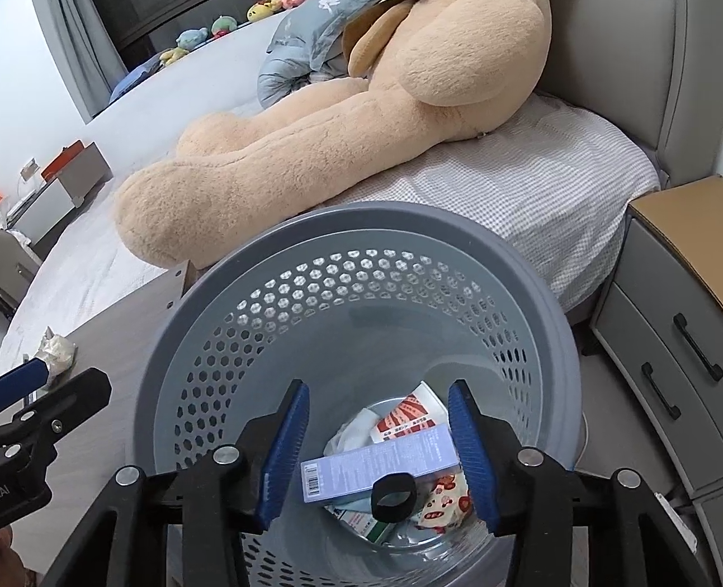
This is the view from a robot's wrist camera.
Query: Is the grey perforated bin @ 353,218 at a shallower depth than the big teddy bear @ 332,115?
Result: yes
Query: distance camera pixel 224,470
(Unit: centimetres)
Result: Somewhere near 6.8 centimetres.
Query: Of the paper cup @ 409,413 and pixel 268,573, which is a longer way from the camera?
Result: The paper cup @ 409,413 sits farther back.
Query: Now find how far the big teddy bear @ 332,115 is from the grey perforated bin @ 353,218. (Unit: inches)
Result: roughly 12.8 inches
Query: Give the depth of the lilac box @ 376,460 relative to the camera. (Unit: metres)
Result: That's 0.304 metres.
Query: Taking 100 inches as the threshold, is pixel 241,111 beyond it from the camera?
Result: no
